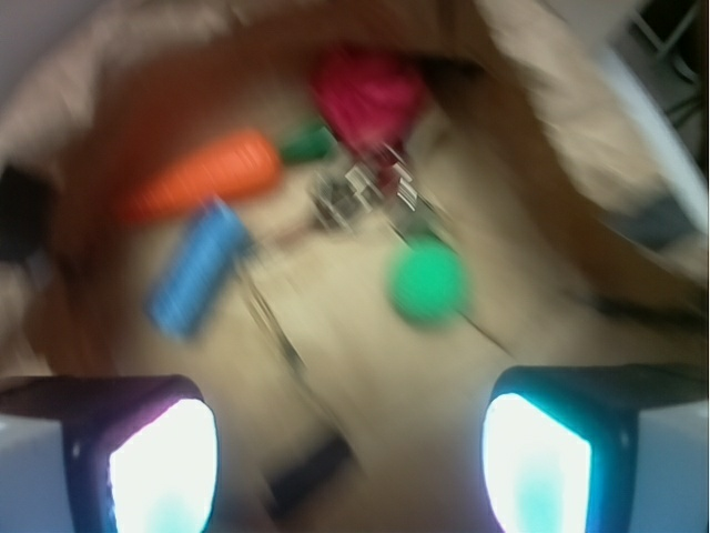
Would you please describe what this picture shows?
A blurry view past two brightly lit gripper fingers shows a tan surface with an orange carrot-shaped item, a blue cylindrical item, a round green item, a crimson item and some metallic and dark objects.
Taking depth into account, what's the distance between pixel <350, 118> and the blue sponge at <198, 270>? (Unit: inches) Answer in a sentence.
Going straight from pixel <350, 118> to the blue sponge at <198, 270> covers 4.6 inches.
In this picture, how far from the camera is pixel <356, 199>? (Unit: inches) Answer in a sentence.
From where the picture was taken, pixel <356, 199> is about 8.4 inches away.
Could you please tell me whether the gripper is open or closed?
The gripper is open.
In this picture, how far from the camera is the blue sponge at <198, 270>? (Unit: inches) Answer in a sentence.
In camera coordinates, the blue sponge at <198, 270> has a depth of 8.0 inches.
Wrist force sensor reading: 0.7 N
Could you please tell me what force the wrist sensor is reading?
It reads 0.7 N.
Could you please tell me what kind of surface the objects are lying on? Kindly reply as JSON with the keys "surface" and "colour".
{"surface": "flat surface with crumpled, paper-like material around it", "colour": "tan"}
